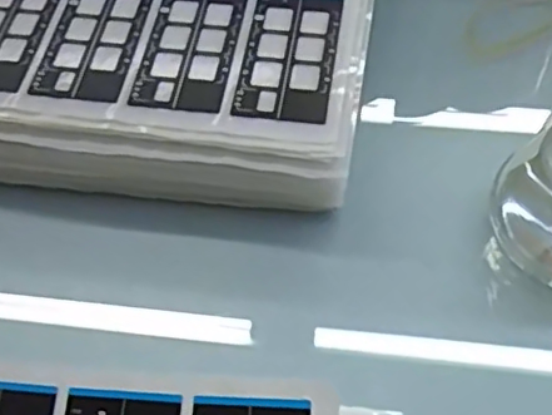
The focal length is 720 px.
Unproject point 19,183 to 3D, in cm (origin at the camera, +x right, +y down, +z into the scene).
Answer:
(-13.8, -1.3, 38.5)

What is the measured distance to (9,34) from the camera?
14.91 inches

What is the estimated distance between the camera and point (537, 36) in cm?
43.1

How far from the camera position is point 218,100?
0.352 meters

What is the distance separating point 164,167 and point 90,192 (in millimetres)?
52

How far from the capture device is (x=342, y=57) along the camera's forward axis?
0.364 metres

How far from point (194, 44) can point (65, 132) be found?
0.078m

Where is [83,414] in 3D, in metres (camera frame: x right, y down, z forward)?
(-0.073, 0.078, 0.270)

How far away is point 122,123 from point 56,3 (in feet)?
0.284

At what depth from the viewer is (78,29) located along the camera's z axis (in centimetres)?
38.1

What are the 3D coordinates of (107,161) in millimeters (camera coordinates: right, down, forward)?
(-85, -23, 360)

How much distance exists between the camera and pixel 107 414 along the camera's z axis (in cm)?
26.8

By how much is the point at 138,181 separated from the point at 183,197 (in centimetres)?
2.4

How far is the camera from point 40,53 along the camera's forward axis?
365 mm

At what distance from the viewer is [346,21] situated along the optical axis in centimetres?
37.5

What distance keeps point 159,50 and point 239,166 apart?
0.076 meters

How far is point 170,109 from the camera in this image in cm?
34.7
